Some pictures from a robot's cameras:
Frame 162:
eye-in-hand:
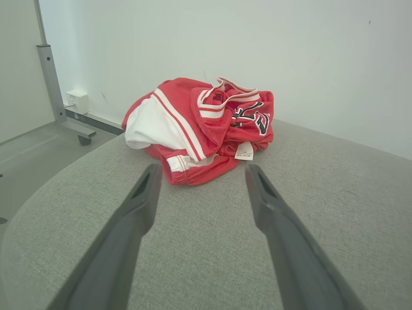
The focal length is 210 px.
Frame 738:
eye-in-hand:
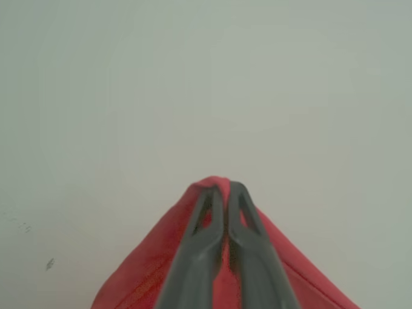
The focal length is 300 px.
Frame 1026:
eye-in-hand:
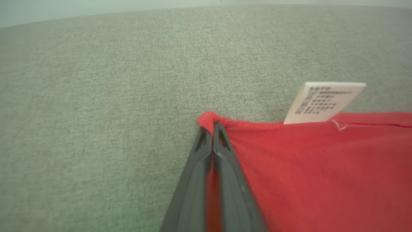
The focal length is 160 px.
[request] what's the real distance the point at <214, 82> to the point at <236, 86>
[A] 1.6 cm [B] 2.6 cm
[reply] A
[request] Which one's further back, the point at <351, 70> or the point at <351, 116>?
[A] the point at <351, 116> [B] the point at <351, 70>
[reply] B
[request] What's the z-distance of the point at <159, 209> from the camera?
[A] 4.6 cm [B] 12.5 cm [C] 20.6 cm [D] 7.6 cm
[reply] D
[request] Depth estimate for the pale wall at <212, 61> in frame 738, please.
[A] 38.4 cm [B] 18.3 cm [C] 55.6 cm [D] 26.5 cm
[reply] D
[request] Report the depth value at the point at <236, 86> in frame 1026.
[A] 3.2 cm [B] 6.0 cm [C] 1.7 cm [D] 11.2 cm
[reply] D
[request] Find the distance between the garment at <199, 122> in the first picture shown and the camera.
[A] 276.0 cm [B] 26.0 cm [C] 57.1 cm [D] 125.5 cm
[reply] B
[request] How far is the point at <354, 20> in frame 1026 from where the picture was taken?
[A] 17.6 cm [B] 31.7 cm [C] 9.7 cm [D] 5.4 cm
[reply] A
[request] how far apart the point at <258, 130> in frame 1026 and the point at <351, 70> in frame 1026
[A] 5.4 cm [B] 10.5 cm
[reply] B
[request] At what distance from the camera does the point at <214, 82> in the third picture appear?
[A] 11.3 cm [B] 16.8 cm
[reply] A
